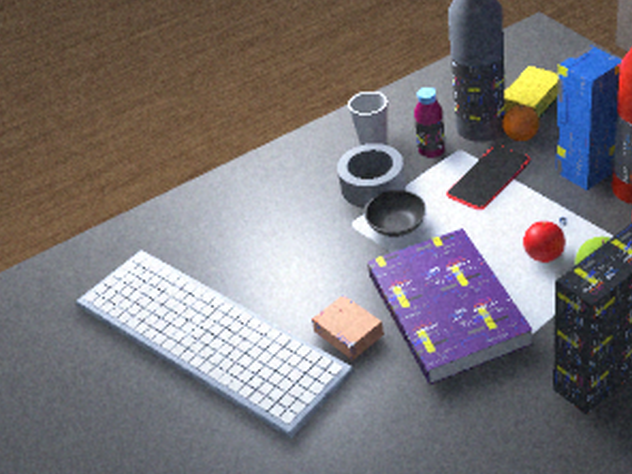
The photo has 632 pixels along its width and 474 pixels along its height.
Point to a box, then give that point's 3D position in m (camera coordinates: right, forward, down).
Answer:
(588, 116), at (0.411, 1.428, -0.183)

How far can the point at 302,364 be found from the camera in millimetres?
1338

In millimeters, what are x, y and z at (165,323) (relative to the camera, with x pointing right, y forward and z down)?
(-214, 1436, 124)

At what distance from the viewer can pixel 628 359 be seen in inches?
47.93

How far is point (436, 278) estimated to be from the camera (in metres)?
1.39

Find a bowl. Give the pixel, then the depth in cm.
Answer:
(396,212), 155.2 cm

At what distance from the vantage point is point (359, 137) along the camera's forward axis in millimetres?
1660

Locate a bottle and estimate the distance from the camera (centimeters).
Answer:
[477,58], 154.2 centimeters

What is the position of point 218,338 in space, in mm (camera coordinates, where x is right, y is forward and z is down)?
(-135, 1402, 143)

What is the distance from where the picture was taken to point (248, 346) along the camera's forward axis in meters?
1.38

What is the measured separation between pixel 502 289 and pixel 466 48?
41.8 centimetres

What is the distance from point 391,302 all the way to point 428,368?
13.3 cm

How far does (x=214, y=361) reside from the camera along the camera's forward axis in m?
1.37

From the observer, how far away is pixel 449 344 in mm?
1300

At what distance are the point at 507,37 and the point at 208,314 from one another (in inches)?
33.91

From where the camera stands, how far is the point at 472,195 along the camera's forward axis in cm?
154.7
